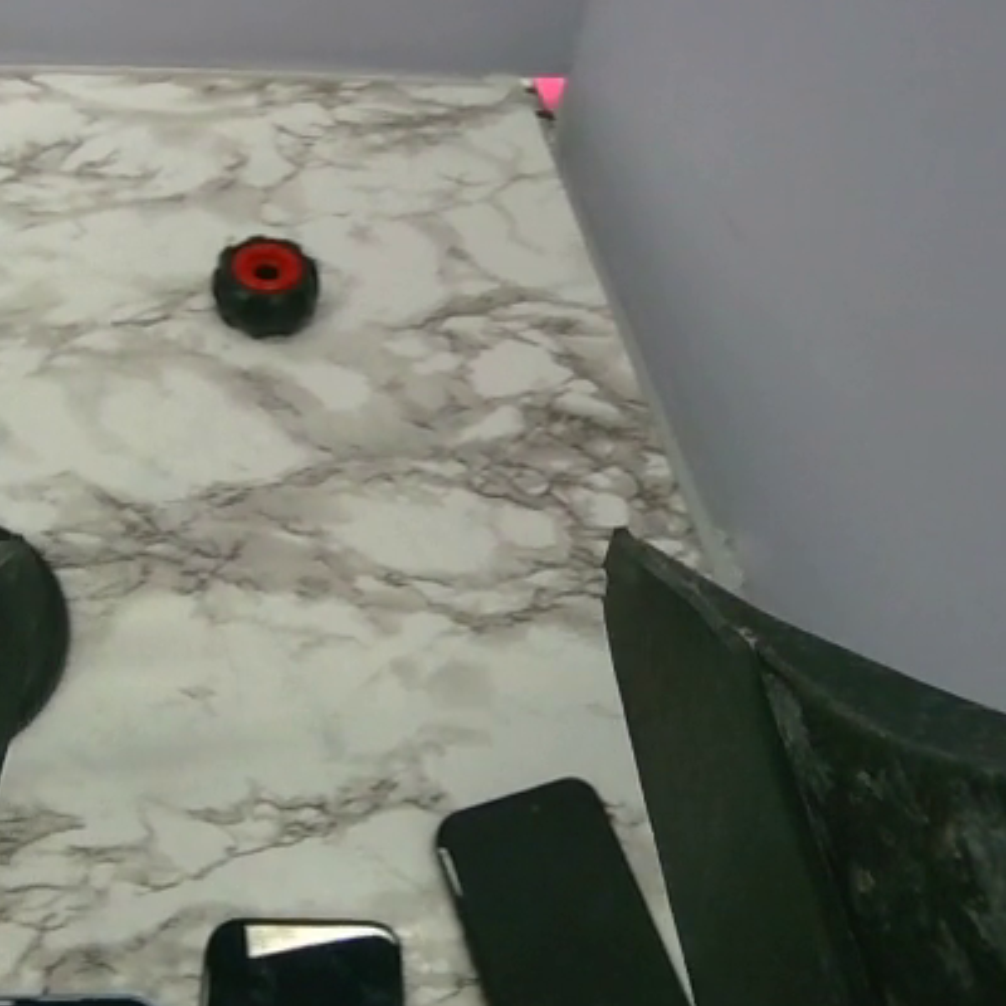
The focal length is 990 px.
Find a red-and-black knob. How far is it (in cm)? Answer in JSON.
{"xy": [265, 280], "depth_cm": 53.2}
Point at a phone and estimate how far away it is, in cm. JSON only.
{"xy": [562, 934], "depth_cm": 36.9}
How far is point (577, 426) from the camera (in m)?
0.529
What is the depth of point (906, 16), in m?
0.406
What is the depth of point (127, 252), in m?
0.568
